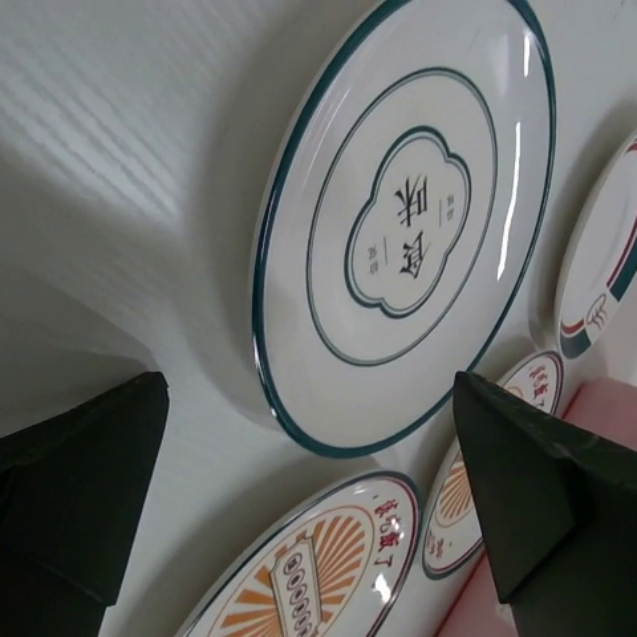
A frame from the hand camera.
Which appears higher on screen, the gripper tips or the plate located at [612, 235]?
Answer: The plate located at [612, 235]
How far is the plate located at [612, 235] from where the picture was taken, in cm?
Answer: Roughly 39.1 cm
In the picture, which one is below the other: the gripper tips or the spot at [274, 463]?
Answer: The spot at [274, 463]
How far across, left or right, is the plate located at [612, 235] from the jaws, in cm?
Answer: Right 22.4 cm
